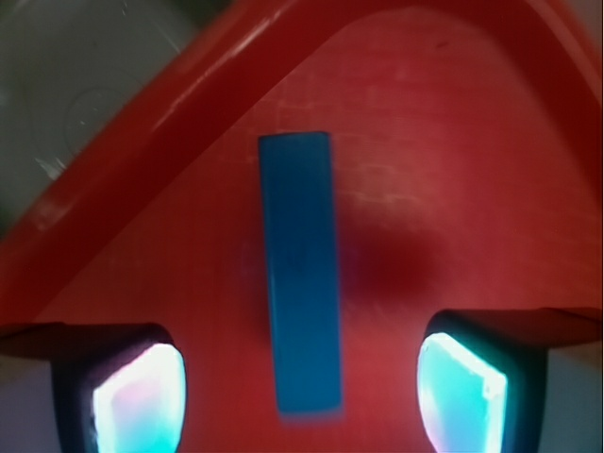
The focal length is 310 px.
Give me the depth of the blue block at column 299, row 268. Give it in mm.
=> Roughly 109 mm.
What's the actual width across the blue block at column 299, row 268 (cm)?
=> Best guess: 2.4 cm.
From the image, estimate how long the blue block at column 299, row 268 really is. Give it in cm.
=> Around 10.3 cm long.
